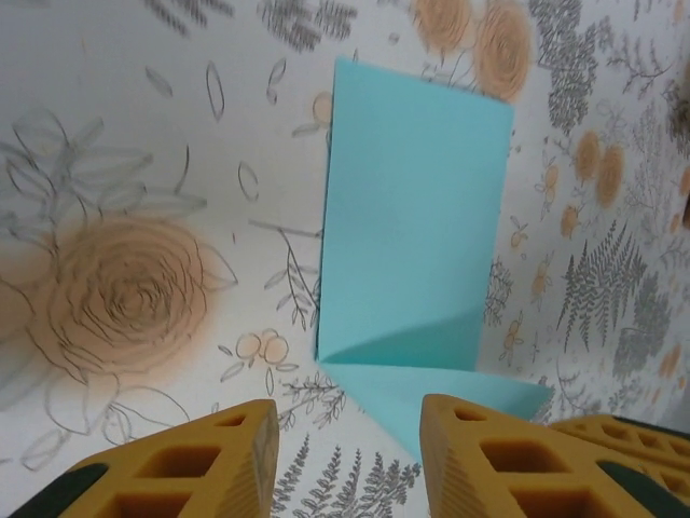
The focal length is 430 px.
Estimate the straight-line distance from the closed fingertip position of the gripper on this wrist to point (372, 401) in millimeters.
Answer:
82

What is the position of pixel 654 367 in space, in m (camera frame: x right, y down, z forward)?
(0.338, 0.116, 0.452)

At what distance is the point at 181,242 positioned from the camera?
0.112 meters

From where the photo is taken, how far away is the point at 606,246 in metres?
0.296

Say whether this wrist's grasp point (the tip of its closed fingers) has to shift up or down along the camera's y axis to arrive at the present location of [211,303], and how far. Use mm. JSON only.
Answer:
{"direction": "up", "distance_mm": 22}

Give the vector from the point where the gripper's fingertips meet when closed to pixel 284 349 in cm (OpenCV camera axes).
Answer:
(-2.0, -0.5, 4.6)

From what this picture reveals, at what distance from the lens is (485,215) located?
19.6 centimetres

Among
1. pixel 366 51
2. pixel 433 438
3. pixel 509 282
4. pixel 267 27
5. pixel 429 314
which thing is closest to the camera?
pixel 433 438

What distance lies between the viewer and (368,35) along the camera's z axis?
0.443ft

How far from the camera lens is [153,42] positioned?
0.321ft

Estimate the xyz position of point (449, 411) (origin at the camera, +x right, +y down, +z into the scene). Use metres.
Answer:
(0.021, 0.029, 0.081)

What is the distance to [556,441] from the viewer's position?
0.069 m

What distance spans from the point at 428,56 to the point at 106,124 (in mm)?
111

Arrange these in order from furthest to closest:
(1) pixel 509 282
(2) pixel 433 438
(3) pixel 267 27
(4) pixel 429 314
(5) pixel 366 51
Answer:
(1) pixel 509 282 > (4) pixel 429 314 > (5) pixel 366 51 > (3) pixel 267 27 > (2) pixel 433 438

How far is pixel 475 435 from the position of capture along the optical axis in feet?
0.235

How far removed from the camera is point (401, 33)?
143mm

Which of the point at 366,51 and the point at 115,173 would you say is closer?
the point at 115,173

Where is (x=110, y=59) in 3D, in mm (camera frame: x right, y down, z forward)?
(-51, -44, 93)

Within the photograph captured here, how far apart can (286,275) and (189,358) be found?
37 mm

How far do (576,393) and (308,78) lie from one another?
312 mm

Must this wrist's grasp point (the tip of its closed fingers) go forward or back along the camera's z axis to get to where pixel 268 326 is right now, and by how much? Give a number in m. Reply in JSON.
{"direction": "forward", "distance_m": 0.041}

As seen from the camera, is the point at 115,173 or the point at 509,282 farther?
the point at 509,282

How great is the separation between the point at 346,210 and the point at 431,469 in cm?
8.5

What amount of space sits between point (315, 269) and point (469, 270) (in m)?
0.088

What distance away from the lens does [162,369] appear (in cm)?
11.6

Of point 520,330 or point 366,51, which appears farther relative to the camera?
point 520,330

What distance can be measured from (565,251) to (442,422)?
0.715 ft
